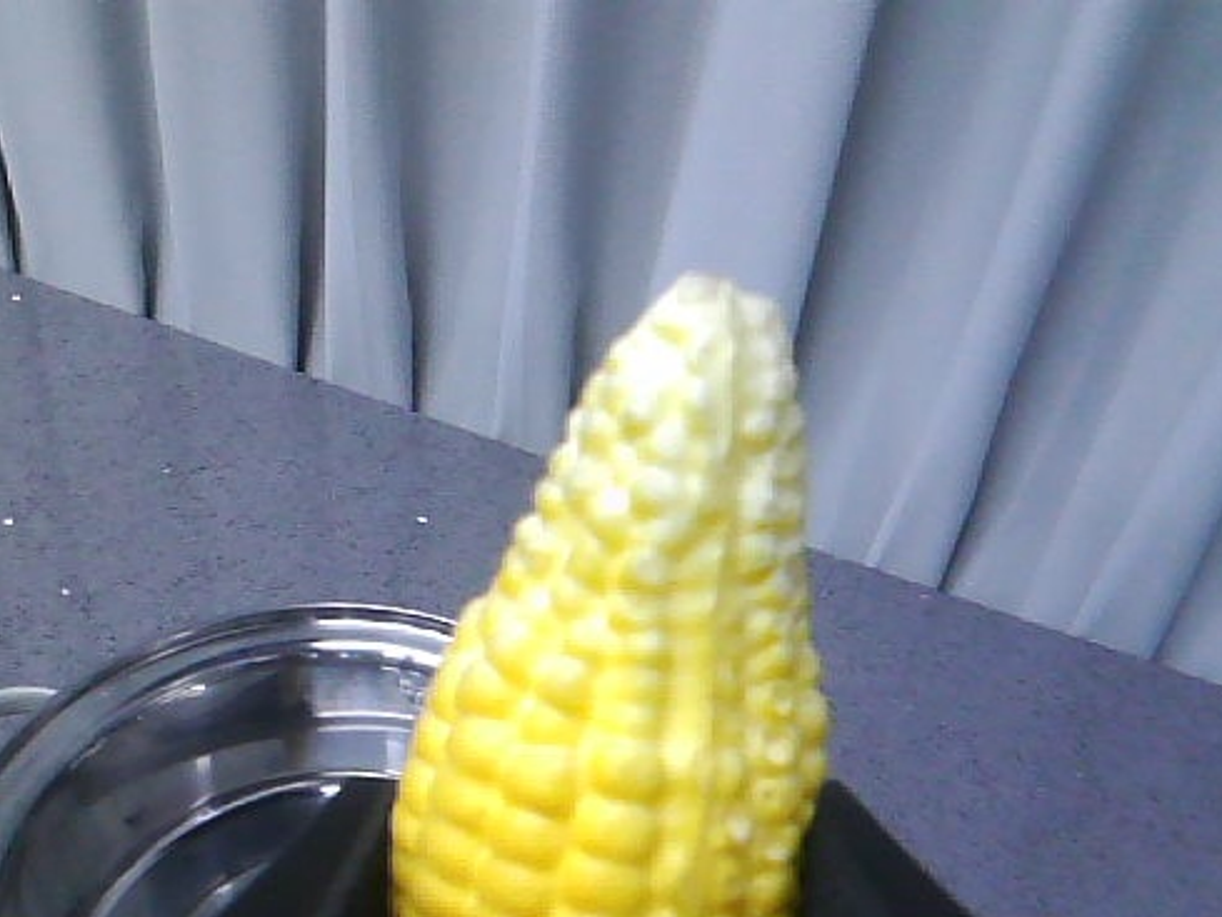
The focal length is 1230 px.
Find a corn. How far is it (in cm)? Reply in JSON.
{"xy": [615, 768], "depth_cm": 9.0}
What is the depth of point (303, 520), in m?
0.760
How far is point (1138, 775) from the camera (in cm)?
67.0
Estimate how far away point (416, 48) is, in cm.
73.4
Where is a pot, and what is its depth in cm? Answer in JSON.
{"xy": [151, 785], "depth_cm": 49.0}
